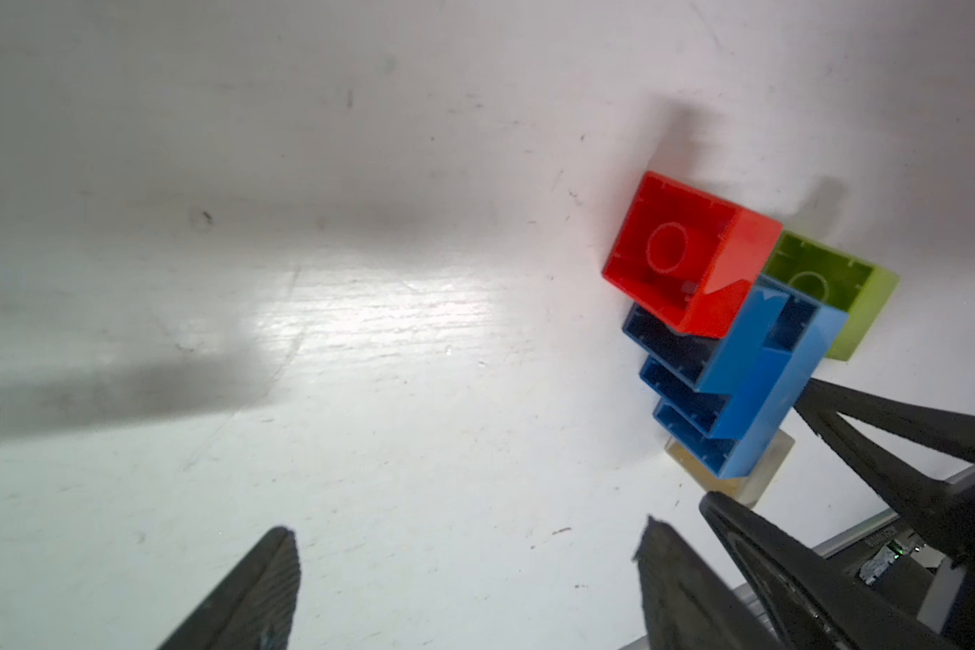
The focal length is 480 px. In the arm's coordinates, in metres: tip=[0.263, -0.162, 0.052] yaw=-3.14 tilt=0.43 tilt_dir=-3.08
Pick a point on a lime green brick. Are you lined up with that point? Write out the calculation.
Lime green brick: at (856, 287)
Where the gripper would land: (408, 411)
Error right in the picture ≈ 0.141 m
Error up in the picture ≈ 0.019 m
Picture right, in the arm's axes = (cos(yaw), sin(yaw)) = (cos(-3.14), sin(-3.14)) = (-1.000, -0.002)
Picture up, in the arm's axes = (-sin(yaw), cos(yaw)) = (0.002, -1.000)
Move = error right · picture right + error up · picture up = 0.141 · (-1.000, -0.002) + 0.019 · (0.002, -1.000) = (-0.141, -0.019) m
New position = tip + move = (0.263, -0.162) + (-0.141, -0.019) = (0.122, -0.181) m
Length of the move = √((-0.141)² + (-0.019)²) = 0.142 m
Lined up (within 0.02 m)? 0.142 ≥ 0.02, so no
